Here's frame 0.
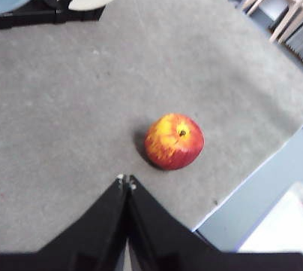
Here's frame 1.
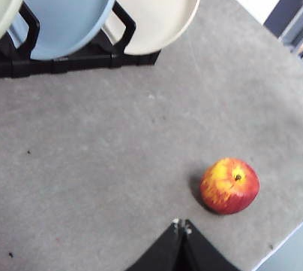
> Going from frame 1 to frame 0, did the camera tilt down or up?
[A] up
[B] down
[B] down
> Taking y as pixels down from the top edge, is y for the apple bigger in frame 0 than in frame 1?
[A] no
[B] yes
[A] no
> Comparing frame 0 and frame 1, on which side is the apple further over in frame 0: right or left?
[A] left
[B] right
[A] left
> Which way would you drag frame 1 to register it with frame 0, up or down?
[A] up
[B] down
[A] up
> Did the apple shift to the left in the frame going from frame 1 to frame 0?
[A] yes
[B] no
[A] yes
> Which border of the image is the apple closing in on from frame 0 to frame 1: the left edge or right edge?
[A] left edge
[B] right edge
[B] right edge
